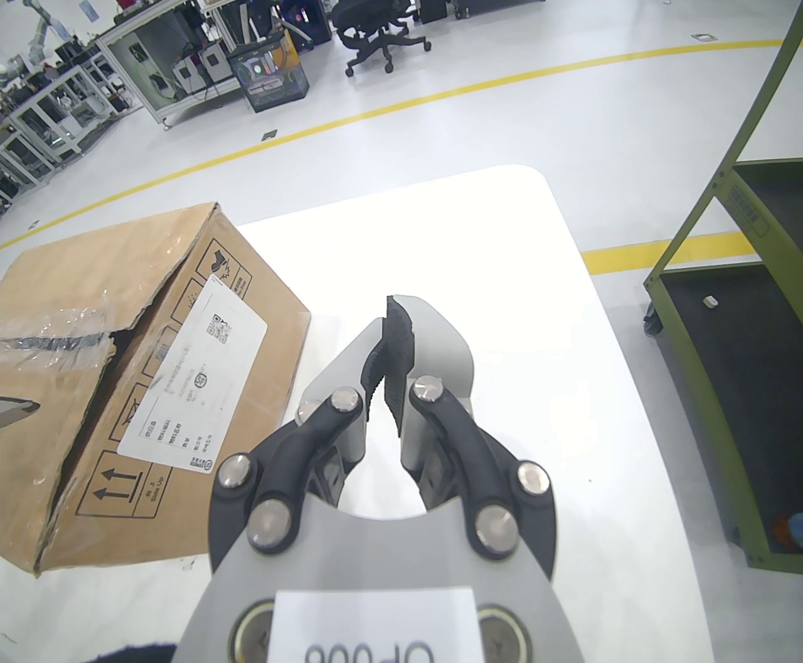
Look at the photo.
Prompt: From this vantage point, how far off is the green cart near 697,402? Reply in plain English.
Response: It's roughly 60.2 centimeters from the lens.

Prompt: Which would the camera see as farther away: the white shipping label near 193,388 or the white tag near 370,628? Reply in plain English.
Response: My answer is the white shipping label.

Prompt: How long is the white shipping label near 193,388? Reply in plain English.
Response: Approximately 13.1 centimeters.

